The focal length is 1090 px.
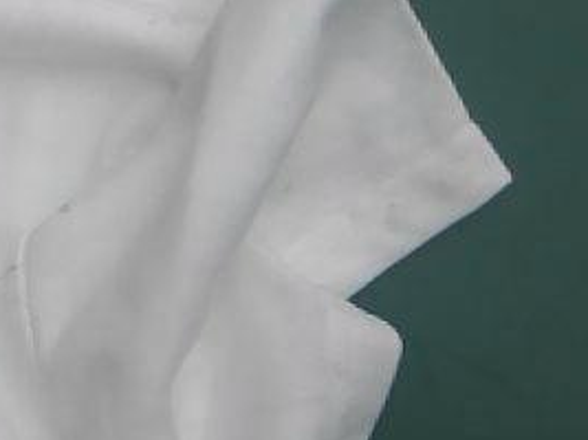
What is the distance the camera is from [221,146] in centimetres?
25.7

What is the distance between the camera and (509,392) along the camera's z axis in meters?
0.30

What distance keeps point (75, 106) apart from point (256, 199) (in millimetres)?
66

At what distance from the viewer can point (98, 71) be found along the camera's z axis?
11.63 inches

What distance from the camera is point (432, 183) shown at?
0.30 metres

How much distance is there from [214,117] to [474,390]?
0.343 feet

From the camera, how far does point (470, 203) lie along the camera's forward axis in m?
0.30

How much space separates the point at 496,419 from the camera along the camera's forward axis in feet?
0.98

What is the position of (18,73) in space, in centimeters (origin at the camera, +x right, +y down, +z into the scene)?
(-7.6, -4.1, 29.6)

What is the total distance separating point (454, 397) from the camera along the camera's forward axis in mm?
299

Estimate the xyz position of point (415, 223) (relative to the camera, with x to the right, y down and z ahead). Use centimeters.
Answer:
(3.2, 0.1, 30.0)

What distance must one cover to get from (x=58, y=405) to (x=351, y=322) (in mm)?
78

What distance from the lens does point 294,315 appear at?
10.82 inches

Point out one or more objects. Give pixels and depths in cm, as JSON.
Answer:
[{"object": "sleeve", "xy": [368, 159], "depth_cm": 29.9}]

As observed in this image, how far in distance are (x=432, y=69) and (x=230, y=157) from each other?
0.07 metres
